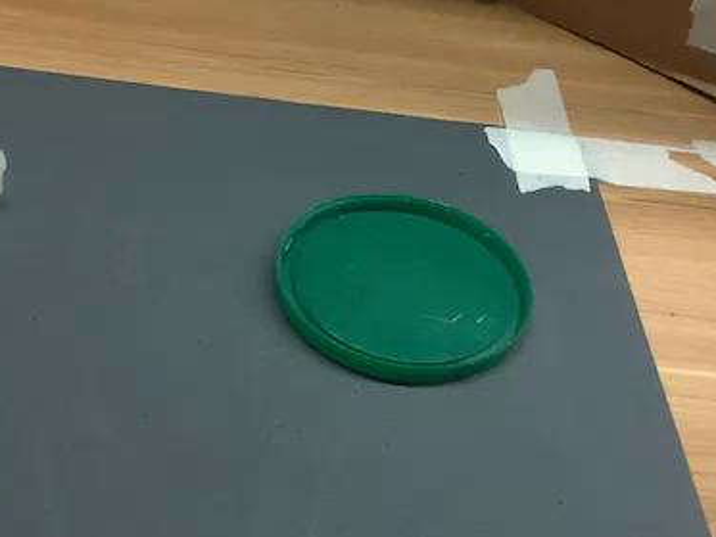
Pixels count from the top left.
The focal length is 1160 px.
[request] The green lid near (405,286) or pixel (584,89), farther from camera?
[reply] Between the green lid near (405,286) and pixel (584,89), the greater distance from the camera belongs to pixel (584,89).
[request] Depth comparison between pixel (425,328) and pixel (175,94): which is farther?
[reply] For pixel (425,328) versus pixel (175,94), the deeper object is pixel (175,94).
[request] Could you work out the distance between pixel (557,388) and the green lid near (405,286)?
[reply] The actual distance between pixel (557,388) and the green lid near (405,286) is close to 0.061 metres.
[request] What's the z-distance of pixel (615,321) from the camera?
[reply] The range from the camera to pixel (615,321) is 0.406 metres.
